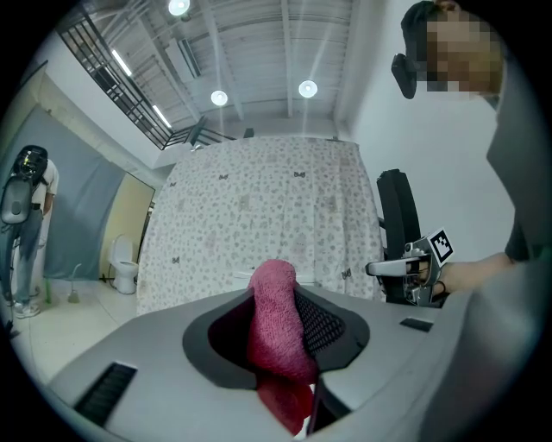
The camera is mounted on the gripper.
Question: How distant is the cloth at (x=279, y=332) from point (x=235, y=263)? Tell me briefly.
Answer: It's about 745 millimeters.

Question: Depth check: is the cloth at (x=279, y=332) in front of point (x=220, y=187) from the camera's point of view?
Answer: yes

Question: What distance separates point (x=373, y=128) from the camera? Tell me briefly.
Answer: Depth: 2058 millimeters.

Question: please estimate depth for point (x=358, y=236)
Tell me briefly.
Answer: I'd estimate 743 millimeters.

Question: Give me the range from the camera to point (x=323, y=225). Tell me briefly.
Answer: Looks like 771 millimeters.

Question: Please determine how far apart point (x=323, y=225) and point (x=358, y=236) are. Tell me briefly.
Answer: I get 241 millimeters.

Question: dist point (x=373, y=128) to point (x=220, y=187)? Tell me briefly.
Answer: Estimated: 3236 millimeters.

